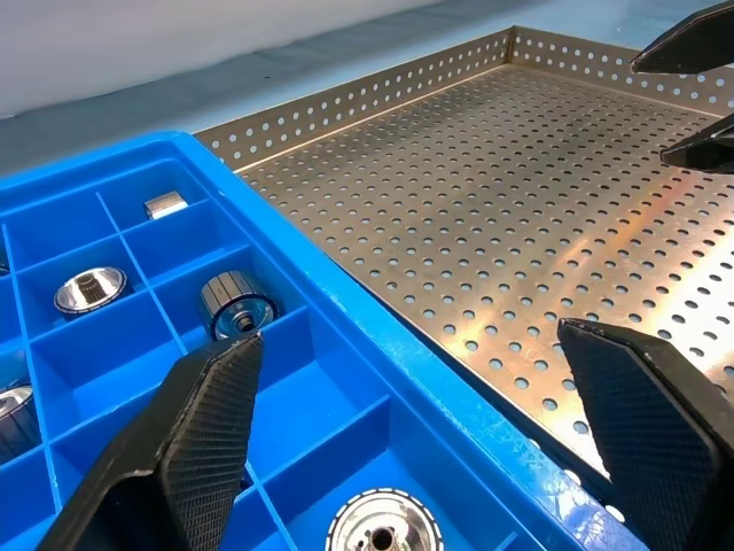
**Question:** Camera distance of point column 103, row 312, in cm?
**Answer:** about 19.7 centimetres

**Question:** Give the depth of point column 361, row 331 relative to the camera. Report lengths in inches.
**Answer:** about 6.2 inches

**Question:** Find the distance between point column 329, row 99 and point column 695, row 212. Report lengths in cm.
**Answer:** about 30.9 centimetres

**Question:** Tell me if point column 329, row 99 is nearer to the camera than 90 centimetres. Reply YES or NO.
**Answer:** YES

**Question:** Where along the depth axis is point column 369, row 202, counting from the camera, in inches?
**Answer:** about 13.2 inches

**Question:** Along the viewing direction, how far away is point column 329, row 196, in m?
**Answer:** about 0.344 metres

